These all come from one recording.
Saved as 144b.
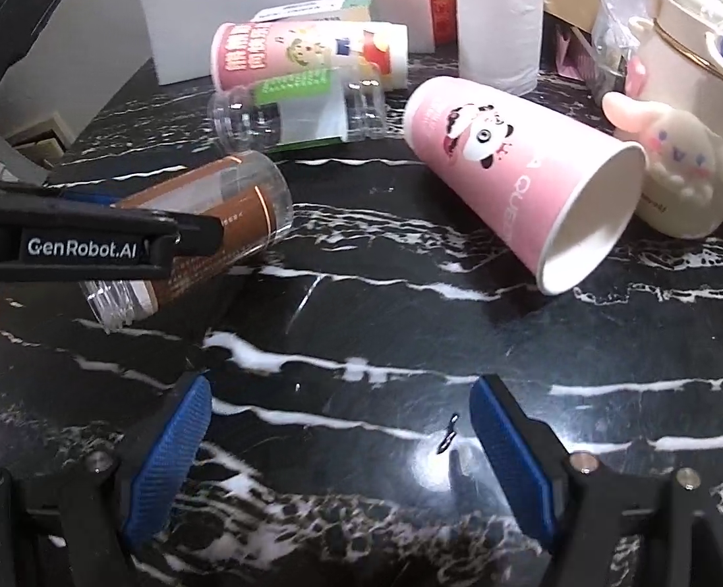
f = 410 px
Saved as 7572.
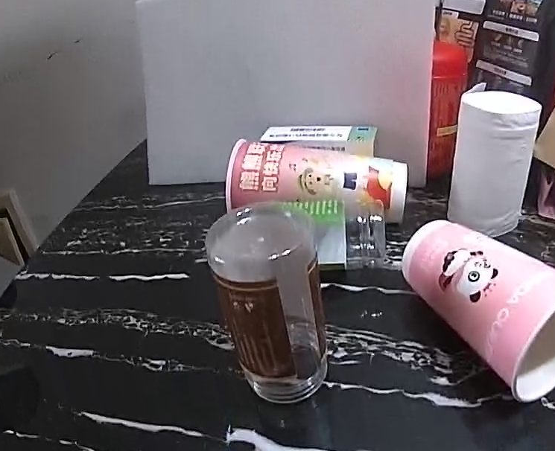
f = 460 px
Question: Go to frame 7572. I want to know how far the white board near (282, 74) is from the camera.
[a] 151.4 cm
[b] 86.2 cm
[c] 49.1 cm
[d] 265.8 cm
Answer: [c]

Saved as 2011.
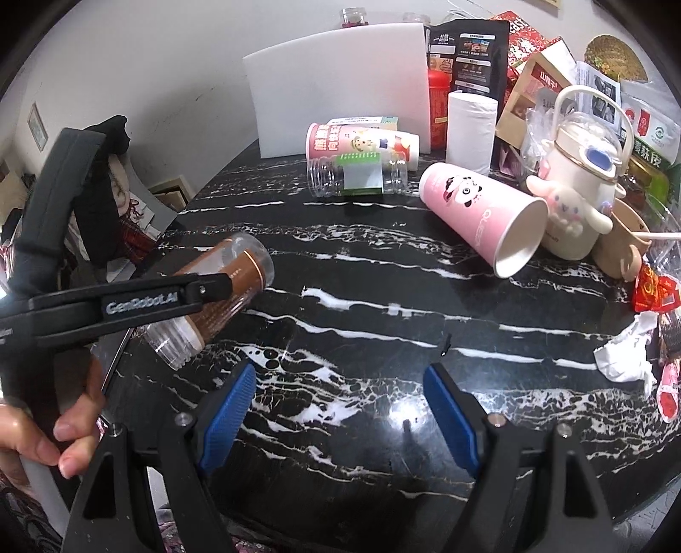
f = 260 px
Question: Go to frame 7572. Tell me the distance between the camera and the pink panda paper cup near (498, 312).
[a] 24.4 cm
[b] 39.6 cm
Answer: [a]

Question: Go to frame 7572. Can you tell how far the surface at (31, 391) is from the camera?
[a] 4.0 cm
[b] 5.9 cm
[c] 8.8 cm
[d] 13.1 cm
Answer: [d]

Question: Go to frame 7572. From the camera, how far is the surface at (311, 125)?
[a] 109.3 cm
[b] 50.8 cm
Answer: [b]

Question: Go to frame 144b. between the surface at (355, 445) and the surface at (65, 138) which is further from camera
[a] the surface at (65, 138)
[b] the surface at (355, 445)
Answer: [a]

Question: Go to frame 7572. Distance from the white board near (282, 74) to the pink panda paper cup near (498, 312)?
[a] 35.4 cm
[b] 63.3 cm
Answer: [a]

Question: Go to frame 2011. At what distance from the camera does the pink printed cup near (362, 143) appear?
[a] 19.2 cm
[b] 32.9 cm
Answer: [b]

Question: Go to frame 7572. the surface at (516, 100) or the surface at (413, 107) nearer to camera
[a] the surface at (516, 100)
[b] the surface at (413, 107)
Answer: [a]

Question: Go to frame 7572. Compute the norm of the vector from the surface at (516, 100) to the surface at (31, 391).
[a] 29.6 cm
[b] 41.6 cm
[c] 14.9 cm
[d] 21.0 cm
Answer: [b]

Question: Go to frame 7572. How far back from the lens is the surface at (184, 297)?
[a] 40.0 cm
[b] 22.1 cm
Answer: [a]

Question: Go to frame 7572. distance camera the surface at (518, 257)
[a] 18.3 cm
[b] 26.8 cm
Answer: [b]

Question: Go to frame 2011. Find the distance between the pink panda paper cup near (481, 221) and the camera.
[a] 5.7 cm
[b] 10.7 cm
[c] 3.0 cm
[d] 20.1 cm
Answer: [d]

